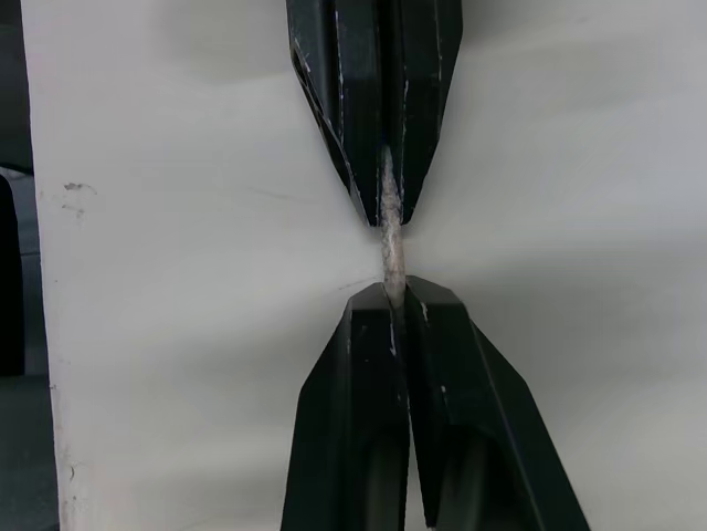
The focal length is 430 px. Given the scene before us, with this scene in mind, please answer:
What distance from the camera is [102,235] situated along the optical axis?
103 millimetres

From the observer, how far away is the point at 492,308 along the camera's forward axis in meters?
0.10

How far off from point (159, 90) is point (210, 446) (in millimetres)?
87

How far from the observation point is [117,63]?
0.359 ft

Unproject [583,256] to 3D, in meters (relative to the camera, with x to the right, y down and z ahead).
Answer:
(0.054, -0.001, 0.101)

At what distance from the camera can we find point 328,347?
0.238 feet

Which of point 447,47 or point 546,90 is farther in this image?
point 546,90

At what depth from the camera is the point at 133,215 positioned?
10.4 centimetres

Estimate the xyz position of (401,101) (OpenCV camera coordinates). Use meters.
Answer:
(0.009, -0.029, 0.078)

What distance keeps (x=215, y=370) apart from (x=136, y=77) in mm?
76

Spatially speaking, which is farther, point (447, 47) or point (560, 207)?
point (560, 207)

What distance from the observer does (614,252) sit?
10.2 cm

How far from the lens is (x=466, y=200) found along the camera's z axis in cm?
10.2

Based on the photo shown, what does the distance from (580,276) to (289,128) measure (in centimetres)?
7.8

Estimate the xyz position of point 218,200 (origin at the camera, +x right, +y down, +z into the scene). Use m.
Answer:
(-0.032, -0.015, 0.103)

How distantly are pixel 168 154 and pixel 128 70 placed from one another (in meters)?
0.03

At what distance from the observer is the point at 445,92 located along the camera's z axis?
80mm

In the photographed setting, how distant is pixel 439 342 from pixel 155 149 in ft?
0.27

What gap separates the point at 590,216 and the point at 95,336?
12.0 centimetres

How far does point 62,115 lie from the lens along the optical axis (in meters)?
0.11

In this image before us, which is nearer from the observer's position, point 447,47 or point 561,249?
point 447,47
